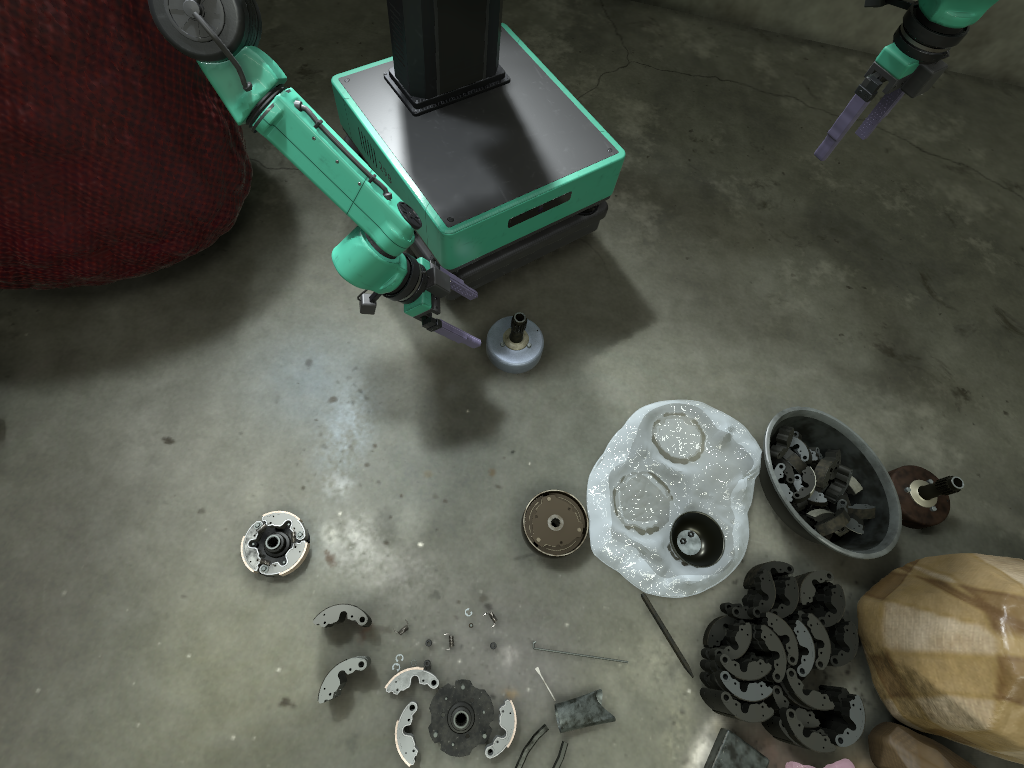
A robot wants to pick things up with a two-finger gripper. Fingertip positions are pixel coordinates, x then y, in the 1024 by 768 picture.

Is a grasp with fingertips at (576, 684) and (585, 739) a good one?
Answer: Yes

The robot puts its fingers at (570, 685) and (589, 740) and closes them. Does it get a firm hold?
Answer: Yes

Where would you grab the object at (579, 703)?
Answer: [[580, 686], [590, 735]]

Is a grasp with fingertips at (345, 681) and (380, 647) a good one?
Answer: No

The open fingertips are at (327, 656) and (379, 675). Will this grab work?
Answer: Yes

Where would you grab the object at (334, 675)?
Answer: [[333, 660], [352, 686]]

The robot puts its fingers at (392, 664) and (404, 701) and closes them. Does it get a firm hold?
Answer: Yes

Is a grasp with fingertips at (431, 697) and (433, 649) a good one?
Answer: Yes

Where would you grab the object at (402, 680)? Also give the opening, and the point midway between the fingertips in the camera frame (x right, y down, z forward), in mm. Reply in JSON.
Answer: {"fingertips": [[411, 659], [413, 694]], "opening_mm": 47, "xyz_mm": [-152, 448, 847]}

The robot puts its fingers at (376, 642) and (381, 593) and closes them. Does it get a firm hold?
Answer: No

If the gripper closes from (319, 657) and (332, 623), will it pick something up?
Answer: No

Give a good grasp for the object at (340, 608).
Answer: [[343, 630], [345, 598]]

